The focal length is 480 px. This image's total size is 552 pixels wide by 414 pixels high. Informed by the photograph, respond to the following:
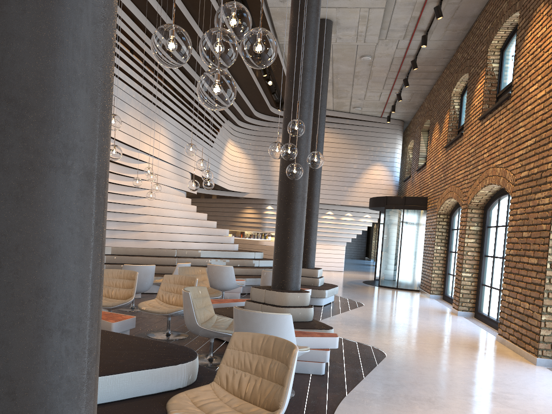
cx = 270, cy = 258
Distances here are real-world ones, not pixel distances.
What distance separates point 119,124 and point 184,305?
6.41ft

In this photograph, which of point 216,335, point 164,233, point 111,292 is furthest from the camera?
point 164,233

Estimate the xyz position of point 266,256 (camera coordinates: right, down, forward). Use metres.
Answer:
(-0.18, -0.08, 18.92)

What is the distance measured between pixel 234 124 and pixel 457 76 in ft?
27.0

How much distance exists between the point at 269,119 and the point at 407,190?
5859 mm

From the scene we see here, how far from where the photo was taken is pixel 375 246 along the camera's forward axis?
3020 cm

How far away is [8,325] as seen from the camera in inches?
25.7

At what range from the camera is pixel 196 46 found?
10.9 m

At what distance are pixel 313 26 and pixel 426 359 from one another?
14.1 feet

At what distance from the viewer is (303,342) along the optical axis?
16.1ft

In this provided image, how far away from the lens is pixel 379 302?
11.0 meters

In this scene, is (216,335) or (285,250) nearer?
(216,335)

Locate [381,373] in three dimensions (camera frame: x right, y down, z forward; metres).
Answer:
(1.18, 1.22, 5.04)

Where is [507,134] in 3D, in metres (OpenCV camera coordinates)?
(3.77, -1.97, 7.55)

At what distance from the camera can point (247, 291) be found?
35.4 ft

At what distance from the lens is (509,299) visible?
6947mm

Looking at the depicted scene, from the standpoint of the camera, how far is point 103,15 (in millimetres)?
747

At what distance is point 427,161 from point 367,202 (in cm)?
425

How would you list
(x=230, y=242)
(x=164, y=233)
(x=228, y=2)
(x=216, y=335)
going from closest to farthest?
(x=228, y=2) → (x=216, y=335) → (x=164, y=233) → (x=230, y=242)

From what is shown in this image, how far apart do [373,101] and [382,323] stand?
10.4 metres

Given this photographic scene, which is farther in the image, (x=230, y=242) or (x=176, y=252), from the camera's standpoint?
(x=230, y=242)

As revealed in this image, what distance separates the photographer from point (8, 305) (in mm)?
652

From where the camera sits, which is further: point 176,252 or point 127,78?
point 176,252
